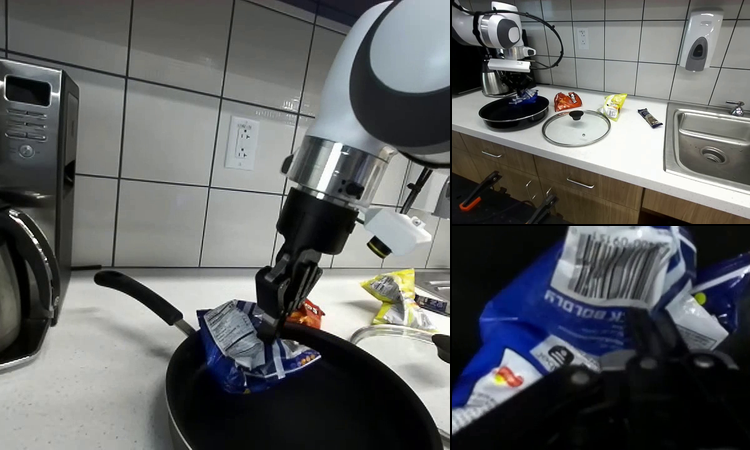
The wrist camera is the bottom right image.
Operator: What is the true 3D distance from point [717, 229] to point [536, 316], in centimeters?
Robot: 11.8
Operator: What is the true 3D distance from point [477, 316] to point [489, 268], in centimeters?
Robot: 2.6
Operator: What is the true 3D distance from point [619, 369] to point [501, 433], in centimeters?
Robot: 4.0
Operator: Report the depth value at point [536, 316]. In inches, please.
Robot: 6.9
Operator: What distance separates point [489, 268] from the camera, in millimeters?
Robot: 235
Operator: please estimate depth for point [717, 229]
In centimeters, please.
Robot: 24.7
